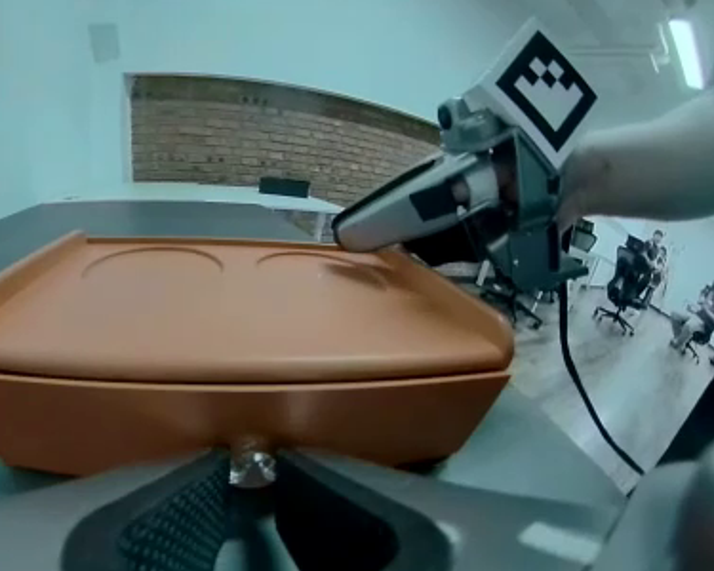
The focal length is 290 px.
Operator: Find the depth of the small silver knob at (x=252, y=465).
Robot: about 9.0 centimeters
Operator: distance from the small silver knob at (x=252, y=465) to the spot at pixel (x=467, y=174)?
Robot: about 18.4 centimeters
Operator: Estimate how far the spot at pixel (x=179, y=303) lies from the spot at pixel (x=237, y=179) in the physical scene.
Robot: about 183.3 centimeters
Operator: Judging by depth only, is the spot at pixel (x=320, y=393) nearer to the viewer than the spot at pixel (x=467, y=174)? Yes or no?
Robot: yes
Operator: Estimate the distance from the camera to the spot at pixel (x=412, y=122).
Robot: about 217.0 centimeters
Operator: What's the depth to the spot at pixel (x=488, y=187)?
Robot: about 17.6 centimeters
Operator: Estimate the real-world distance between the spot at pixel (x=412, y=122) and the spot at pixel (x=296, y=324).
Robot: about 244.8 centimeters
